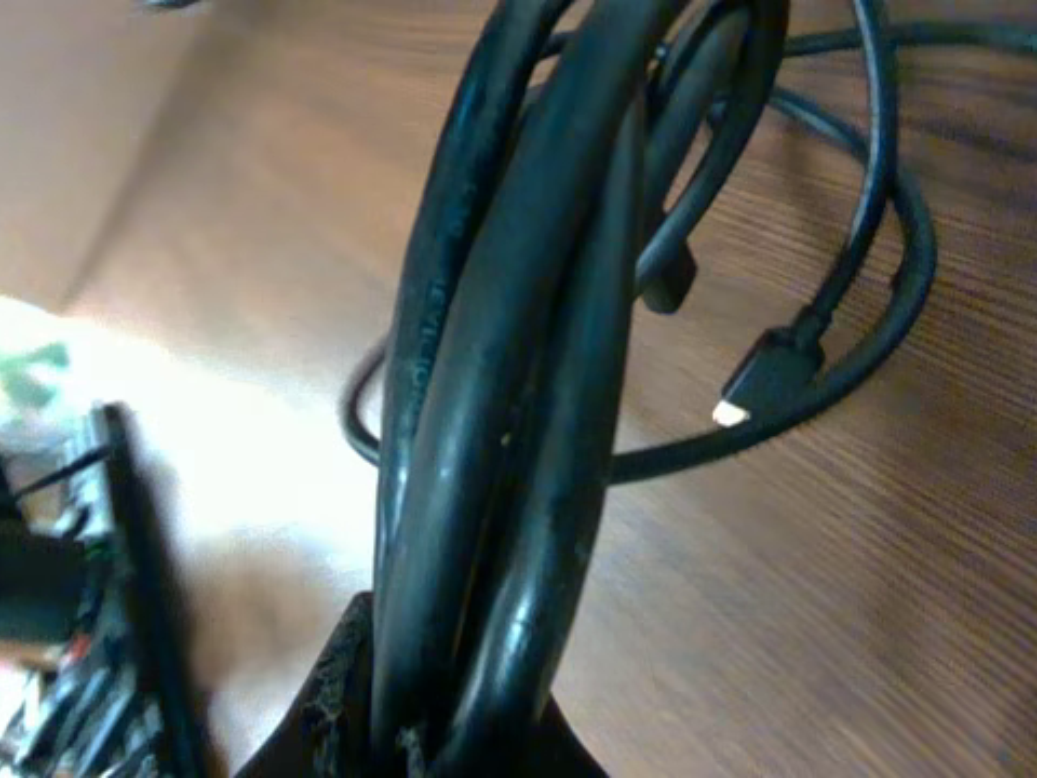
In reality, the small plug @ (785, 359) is 1.4 cm wide.
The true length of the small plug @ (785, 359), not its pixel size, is 2.7 cm.
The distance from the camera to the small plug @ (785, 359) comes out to 17.0 cm.
